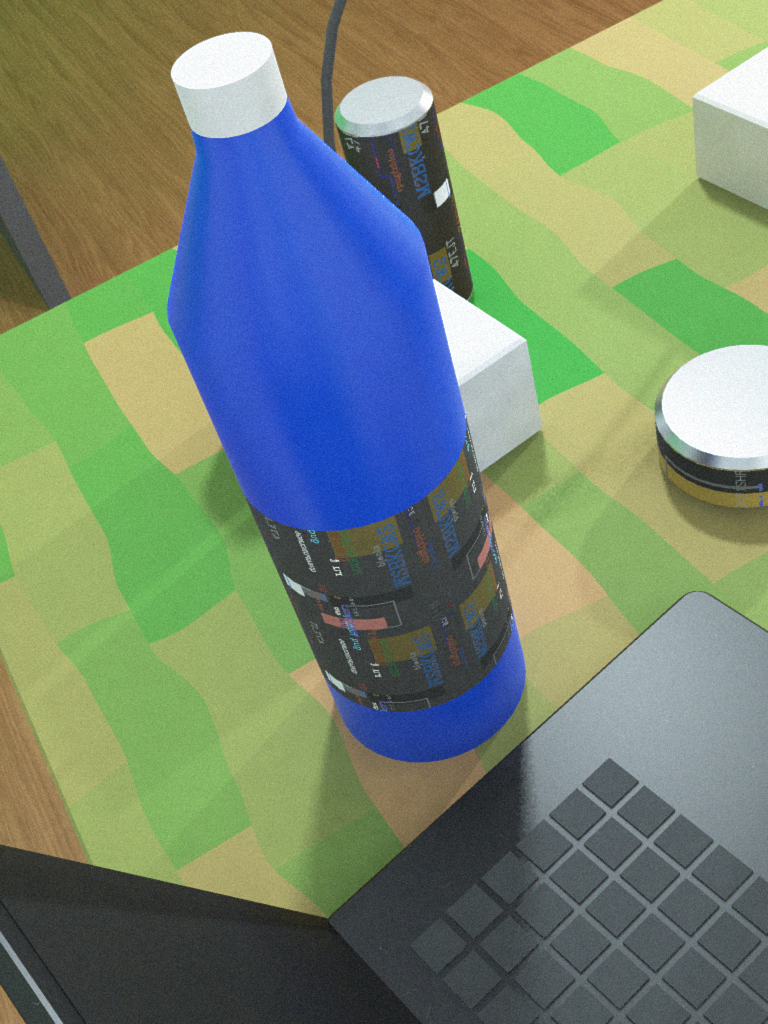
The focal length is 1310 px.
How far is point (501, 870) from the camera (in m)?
0.514
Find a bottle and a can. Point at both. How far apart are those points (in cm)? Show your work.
Bottle: at (340, 414), depth ≈ 41.9 cm
Can: at (407, 166), depth ≈ 68.8 cm
Gap across the image ≈ 15.2 cm
Depth gap = 68.8 − 41.9 = 26.9 cm
Total distance = √(gap across the image² + depth gap²) = √(15.2² + 26.9²) = 30.9 cm
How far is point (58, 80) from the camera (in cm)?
292.7
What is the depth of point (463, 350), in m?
0.646
